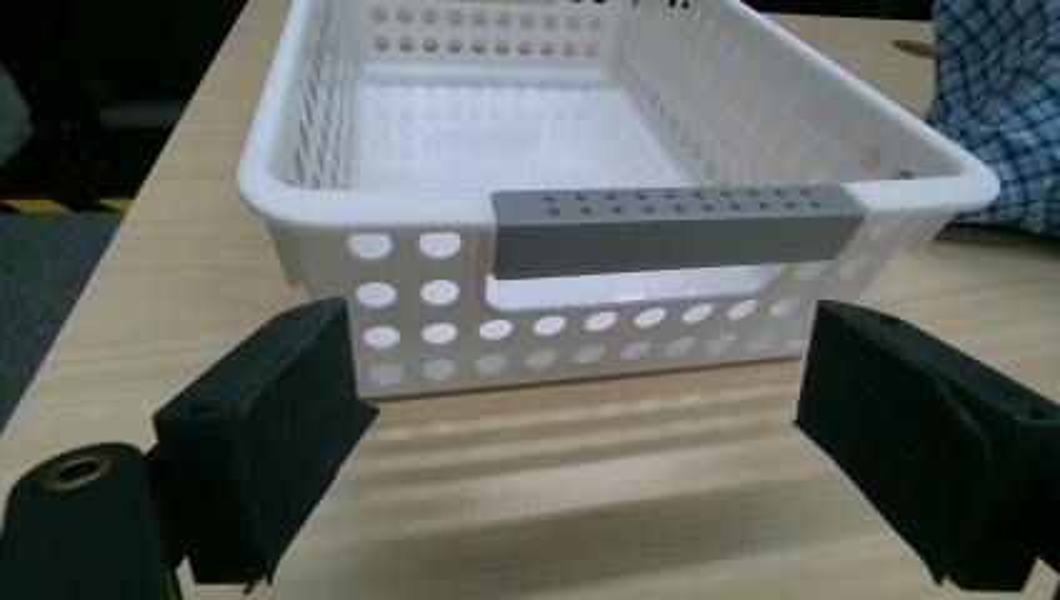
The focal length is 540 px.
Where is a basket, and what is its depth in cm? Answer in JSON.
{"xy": [601, 163], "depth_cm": 26.3}
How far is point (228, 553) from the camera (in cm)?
6.6
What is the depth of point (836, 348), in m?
0.089
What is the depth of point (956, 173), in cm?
13.4
